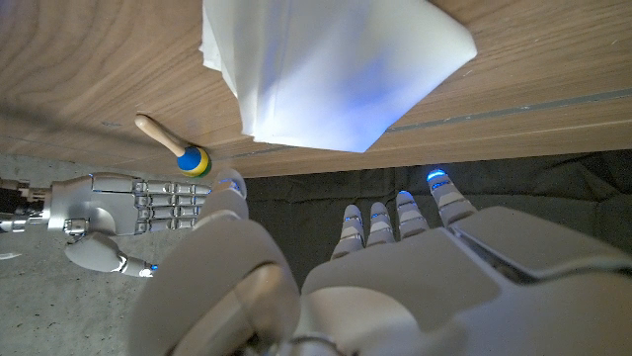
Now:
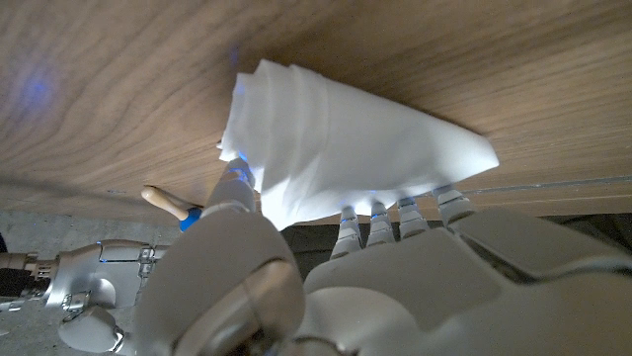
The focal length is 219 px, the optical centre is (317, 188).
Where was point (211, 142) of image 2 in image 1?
[193, 44]
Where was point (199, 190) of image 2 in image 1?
[192, 121]
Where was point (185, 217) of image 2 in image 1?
[182, 153]
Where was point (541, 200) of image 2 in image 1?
[533, 131]
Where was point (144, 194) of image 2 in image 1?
[138, 122]
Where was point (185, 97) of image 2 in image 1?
out of view
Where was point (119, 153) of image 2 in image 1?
[104, 64]
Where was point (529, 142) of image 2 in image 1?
[512, 38]
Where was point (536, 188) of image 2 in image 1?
[526, 112]
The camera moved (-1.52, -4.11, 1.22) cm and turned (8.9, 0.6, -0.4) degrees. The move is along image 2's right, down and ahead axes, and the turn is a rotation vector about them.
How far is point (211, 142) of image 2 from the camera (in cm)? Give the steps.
In image 1: (193, 44)
Lens distortion: small, but non-square pixels can throw off triangulation
Depth ≈ 16.3 cm
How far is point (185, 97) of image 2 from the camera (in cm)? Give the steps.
In image 1: out of view, so can't triangulate
Depth ≈ 11.5 cm
